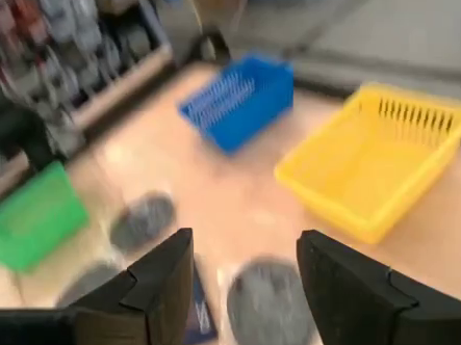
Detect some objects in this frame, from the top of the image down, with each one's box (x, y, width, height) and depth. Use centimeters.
blue plastic basket: [179, 56, 114, 98]; 55.4 cm
gray round disc: [110, 193, 65, 60]; 44.3 cm

